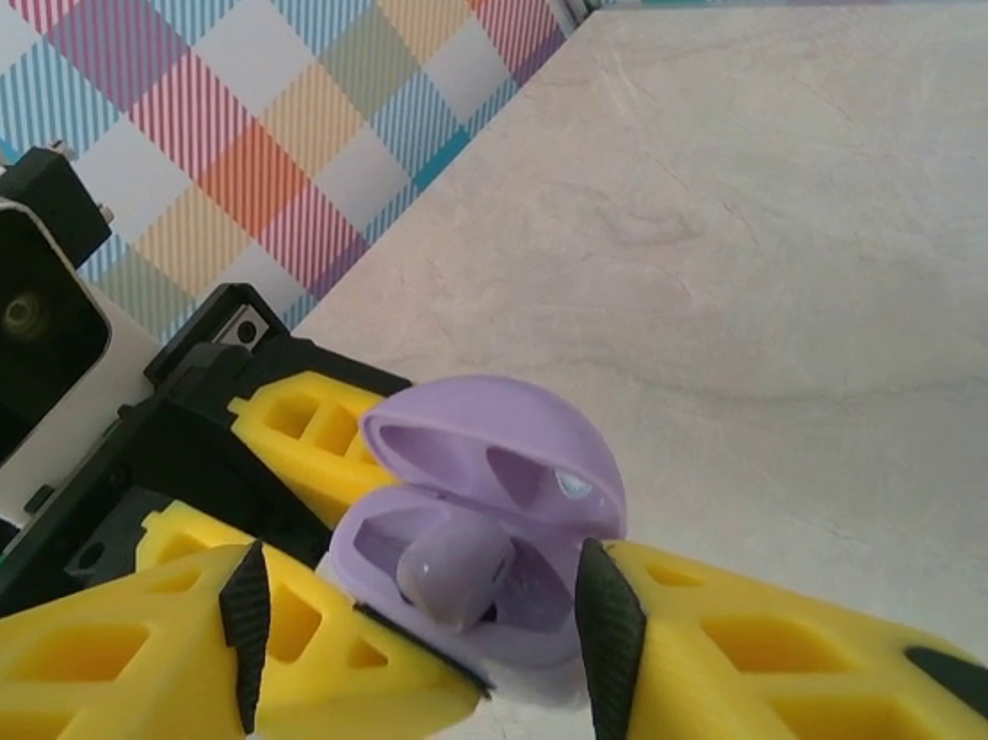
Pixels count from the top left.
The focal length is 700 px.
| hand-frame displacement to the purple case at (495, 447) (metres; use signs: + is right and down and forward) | (0.01, -0.01, 0.02) |
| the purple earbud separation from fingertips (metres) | 0.01 |
